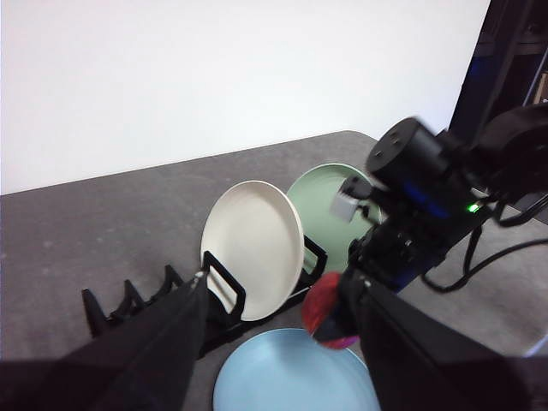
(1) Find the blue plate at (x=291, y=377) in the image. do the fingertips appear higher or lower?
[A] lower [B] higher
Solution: B
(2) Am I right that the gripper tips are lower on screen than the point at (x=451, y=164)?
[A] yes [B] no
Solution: A
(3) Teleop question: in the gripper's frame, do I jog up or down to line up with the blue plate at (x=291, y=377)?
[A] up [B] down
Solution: B
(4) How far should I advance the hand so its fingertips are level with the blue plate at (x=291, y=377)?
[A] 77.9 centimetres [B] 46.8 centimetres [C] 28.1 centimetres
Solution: C
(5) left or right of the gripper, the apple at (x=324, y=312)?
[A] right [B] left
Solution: A
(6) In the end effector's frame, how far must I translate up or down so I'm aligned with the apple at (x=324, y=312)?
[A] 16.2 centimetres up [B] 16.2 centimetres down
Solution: B
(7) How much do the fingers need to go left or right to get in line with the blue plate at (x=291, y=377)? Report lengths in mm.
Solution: 13 millimetres right
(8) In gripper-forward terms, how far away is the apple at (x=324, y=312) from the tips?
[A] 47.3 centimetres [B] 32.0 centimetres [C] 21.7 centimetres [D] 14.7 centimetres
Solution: C
